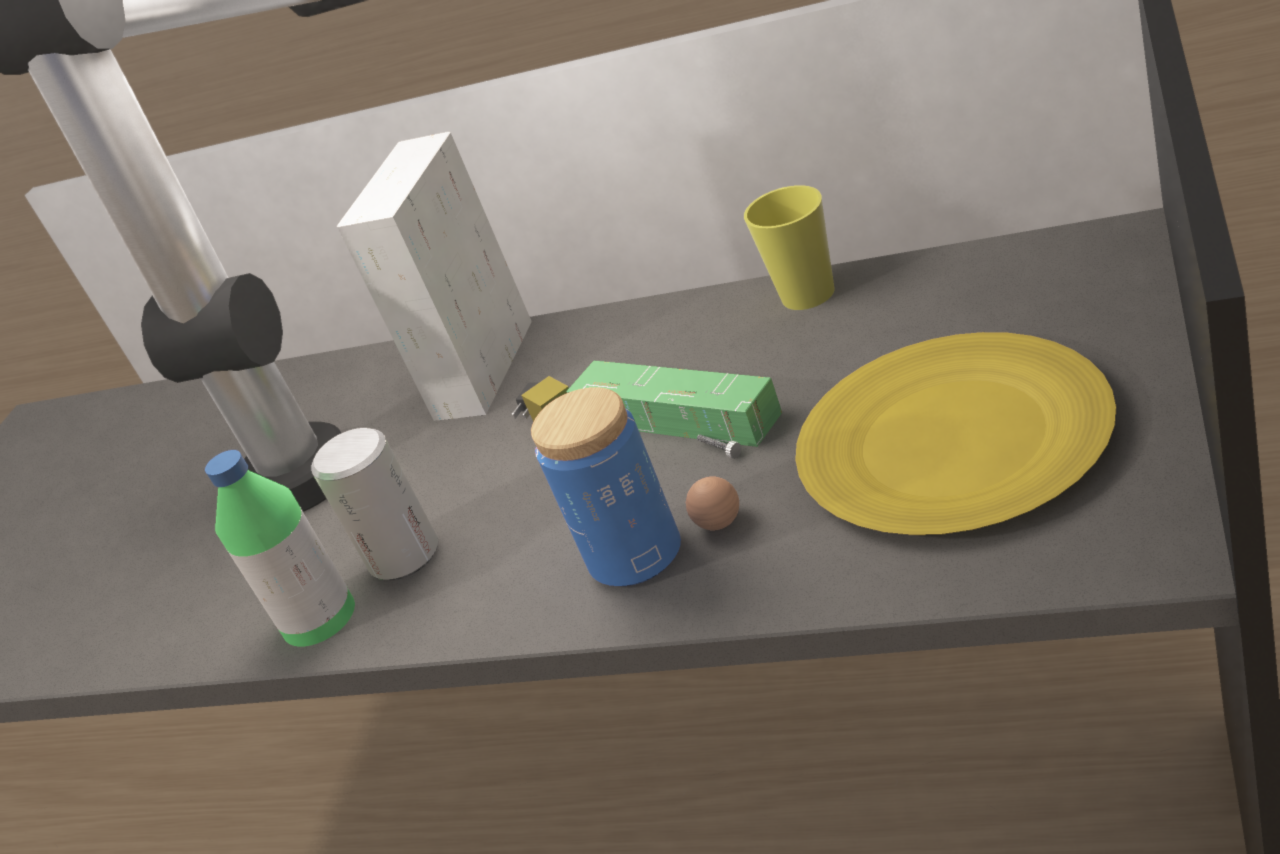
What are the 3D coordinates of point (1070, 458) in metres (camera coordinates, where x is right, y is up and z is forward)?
(0.321, -0.023, 1.066)

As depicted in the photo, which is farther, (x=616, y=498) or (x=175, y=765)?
(x=175, y=765)

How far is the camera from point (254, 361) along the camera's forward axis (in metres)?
1.273

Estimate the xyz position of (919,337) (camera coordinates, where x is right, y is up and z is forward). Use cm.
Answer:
(24.8, 7.9, 127.1)

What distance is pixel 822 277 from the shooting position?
53.10 inches

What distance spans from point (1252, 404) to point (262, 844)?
1.640 metres

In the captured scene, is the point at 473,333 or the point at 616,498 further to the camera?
the point at 473,333

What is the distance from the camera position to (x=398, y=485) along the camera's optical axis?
119.3cm

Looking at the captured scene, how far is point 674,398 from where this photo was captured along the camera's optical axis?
124.4 centimetres

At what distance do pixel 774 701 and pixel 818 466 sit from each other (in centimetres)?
88.5

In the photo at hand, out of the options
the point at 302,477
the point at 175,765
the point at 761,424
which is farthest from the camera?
the point at 175,765

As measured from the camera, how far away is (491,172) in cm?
168.2

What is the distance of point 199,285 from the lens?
4.096 ft

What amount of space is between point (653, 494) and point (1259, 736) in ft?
1.516

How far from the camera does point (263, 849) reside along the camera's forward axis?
2047mm

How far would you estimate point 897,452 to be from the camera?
114.8cm

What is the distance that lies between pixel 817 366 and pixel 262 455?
524 millimetres
